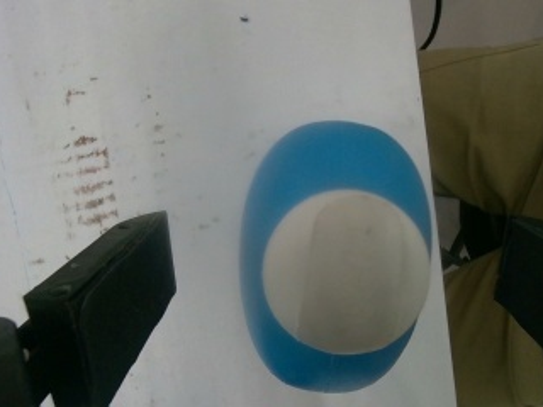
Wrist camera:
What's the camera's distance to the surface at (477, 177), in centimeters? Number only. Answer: 37.3
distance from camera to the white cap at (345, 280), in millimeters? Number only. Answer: 63
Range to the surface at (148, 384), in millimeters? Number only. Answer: 278
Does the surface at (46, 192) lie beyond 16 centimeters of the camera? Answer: yes
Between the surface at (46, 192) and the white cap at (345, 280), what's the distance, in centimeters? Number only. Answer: 27.7
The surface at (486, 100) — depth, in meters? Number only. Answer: 0.342
